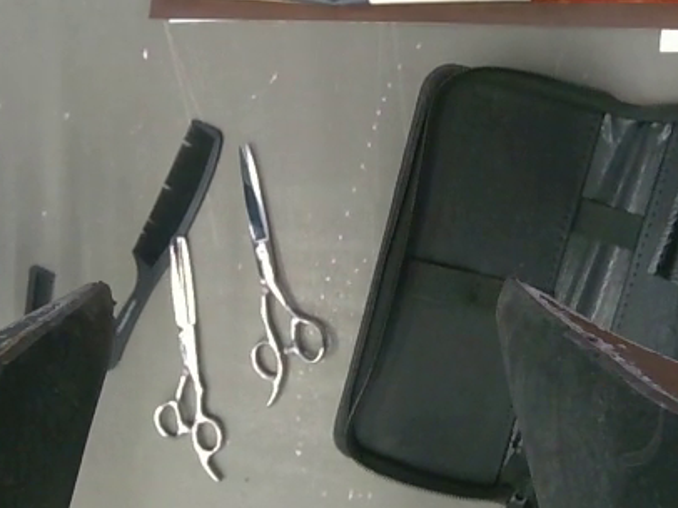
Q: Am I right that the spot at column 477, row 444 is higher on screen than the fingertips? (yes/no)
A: No.
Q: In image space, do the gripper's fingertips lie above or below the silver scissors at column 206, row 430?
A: Above.
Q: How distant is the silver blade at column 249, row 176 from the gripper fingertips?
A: Approx. 28.7 cm.
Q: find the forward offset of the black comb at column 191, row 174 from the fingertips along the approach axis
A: Approx. 22.8 cm.
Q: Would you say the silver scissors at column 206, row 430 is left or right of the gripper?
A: Left.
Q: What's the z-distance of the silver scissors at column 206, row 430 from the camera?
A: Approx. 45.0 cm.
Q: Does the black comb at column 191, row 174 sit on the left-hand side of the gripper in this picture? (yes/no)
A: Yes.
